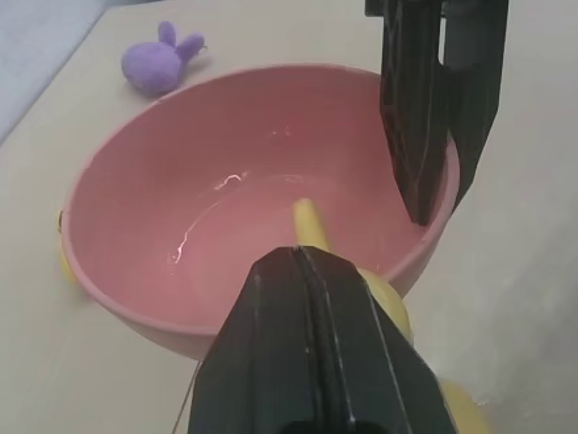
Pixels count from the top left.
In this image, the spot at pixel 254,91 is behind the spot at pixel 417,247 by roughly 80mm.
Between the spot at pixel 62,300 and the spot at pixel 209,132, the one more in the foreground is the spot at pixel 209,132.
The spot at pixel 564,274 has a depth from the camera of 312mm.
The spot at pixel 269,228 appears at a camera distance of 215mm.
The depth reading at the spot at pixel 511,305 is 309mm.
